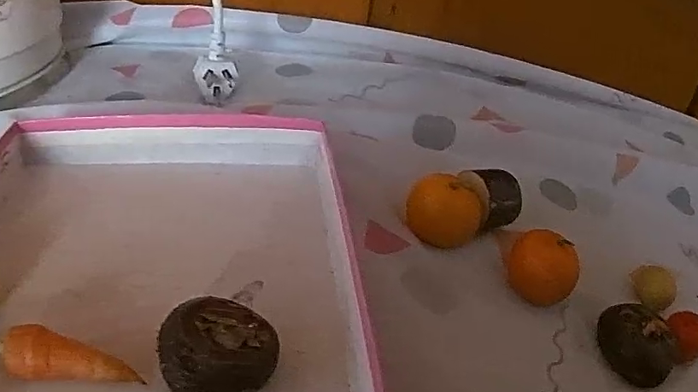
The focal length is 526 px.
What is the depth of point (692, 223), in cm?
33.6
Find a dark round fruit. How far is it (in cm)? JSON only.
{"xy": [218, 350], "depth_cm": 18.0}
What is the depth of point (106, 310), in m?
0.216
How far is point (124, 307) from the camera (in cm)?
21.9
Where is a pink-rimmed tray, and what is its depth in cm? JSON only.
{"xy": [311, 277], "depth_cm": 24.1}
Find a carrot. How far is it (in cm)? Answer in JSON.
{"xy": [67, 356], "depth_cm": 18.2}
